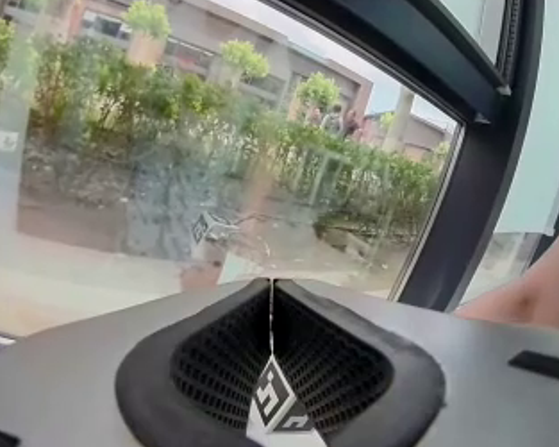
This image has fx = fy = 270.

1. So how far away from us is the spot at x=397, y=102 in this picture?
43.0 cm
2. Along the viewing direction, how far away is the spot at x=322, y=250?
51.5 cm
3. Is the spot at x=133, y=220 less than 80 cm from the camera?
yes
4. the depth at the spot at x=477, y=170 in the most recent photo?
51.6 cm
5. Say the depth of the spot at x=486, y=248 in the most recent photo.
55.6 cm
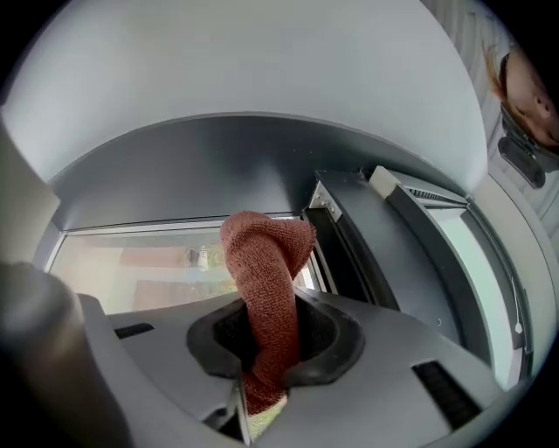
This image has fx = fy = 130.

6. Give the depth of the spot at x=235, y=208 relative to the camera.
16.3 cm
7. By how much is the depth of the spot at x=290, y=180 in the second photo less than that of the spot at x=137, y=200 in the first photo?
18.5 cm
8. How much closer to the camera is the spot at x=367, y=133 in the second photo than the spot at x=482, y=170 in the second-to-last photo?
39.0 cm
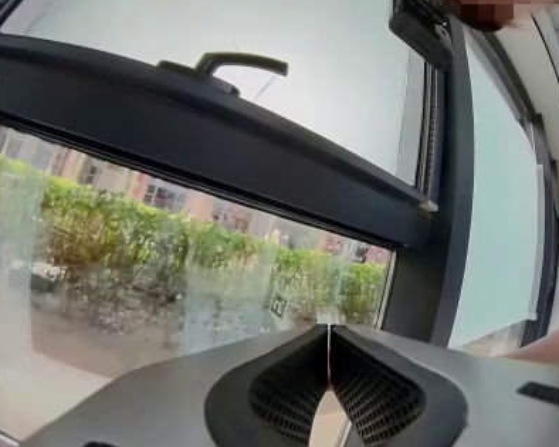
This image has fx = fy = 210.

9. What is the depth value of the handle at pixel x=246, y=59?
25.4 cm
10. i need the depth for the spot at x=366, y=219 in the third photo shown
29.5 cm
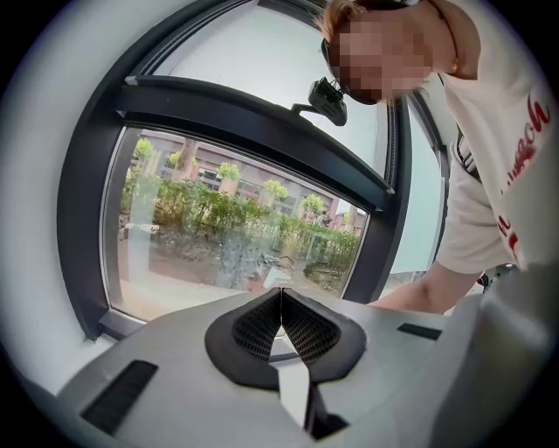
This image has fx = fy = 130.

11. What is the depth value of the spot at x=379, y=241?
42.3 cm
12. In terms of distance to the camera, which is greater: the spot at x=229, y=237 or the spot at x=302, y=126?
the spot at x=229, y=237
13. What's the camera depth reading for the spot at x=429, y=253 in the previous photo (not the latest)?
32.5 cm
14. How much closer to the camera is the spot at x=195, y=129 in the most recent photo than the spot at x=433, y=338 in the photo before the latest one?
5.1 cm
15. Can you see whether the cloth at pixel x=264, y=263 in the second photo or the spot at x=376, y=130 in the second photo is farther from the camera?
the spot at x=376, y=130 in the second photo
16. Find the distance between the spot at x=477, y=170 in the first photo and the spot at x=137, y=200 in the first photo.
65.5 cm
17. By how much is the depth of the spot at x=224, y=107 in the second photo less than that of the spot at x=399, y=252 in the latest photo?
51.9 cm
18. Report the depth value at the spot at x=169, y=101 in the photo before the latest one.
21.6 cm
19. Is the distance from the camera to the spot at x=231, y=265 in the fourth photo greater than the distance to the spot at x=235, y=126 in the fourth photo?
yes
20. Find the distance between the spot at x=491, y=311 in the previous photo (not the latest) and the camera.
52.2 cm
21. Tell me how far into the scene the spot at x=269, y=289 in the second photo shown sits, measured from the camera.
7.5 cm
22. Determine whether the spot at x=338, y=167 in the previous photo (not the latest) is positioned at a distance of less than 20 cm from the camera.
no
